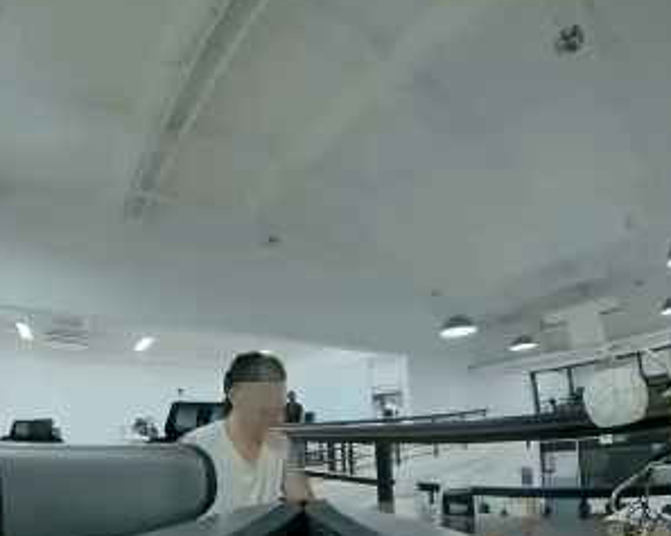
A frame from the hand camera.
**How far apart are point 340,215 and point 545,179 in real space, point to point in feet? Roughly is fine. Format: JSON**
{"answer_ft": 8}

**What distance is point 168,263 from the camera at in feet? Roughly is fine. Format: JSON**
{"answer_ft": 12}

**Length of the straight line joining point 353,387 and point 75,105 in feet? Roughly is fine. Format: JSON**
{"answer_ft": 17}

